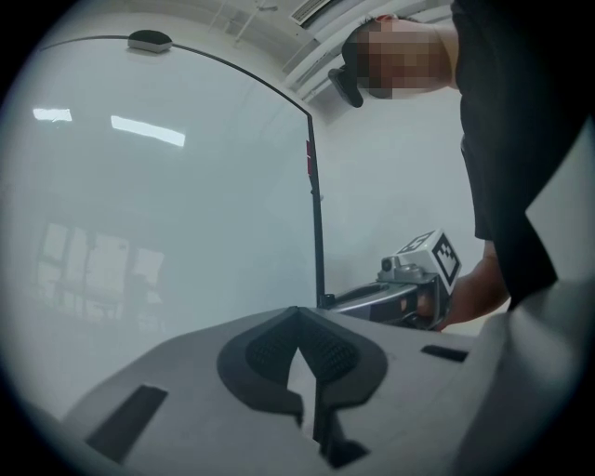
1. Compute the depth of the spot at column 363, row 261 in camera coordinates. In cm, please. Digits only.
72
2. Is the spot at column 276, row 231 more in the foreground than the spot at column 333, row 153?
Yes.
3. please estimate depth for the spot at column 329, row 253
In cm, please. Digits only.
76
4. Estimate the camera's range to the spot at column 399, row 192. In cm, please. Digits only.
63
5. Is the spot at column 365, row 238 nearer to the camera than the spot at column 316, row 321, or the other way round?
spot at column 316, row 321
